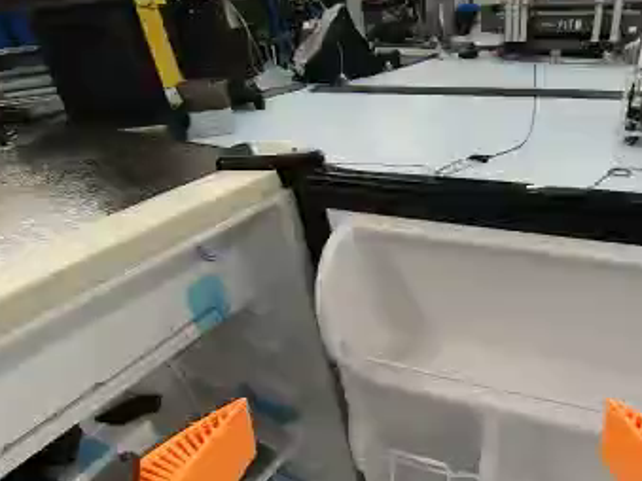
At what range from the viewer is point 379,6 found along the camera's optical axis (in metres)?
7.595

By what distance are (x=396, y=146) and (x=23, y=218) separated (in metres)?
3.002

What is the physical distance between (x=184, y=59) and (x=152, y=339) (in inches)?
176.14

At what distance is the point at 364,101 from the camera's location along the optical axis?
456.8 cm

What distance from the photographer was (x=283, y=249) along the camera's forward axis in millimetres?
459

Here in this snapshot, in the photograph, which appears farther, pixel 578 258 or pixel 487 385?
pixel 487 385

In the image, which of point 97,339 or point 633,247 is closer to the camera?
point 633,247

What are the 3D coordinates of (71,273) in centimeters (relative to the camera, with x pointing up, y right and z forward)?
(-2.4, -15.1, 32.6)

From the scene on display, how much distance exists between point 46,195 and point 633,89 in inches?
124.09

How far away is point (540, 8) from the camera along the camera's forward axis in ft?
17.642

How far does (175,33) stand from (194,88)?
2.315ft

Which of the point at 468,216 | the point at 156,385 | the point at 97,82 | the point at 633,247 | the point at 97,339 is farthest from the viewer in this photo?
the point at 97,82

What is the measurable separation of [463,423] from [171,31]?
15.369 feet

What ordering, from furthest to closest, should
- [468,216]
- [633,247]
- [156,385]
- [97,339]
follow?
[156,385]
[97,339]
[468,216]
[633,247]

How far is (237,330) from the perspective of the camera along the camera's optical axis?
0.624m

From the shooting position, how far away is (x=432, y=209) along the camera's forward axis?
36.1cm

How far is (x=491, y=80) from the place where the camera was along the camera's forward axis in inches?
183.02

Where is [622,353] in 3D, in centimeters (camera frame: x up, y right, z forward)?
(-8.9, 24.3, 31.8)

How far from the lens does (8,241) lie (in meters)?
0.378

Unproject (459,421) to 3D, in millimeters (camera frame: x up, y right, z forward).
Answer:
(-168, 126, 389)

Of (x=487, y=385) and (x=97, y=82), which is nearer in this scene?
(x=487, y=385)

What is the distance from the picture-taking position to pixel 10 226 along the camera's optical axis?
15.93 inches

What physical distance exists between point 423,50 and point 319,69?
81.14 inches
